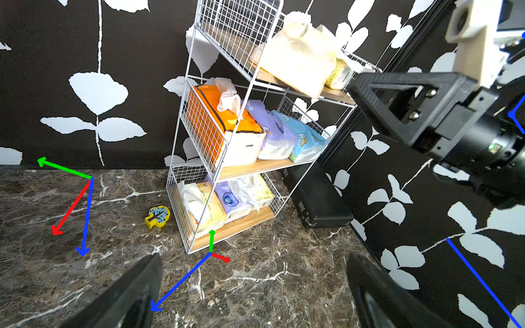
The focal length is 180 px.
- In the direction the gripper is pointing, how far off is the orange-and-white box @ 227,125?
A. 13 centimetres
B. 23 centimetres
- B
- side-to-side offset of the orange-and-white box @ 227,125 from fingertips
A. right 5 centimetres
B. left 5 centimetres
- B
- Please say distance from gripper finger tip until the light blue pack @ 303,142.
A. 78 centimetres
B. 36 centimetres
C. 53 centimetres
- B
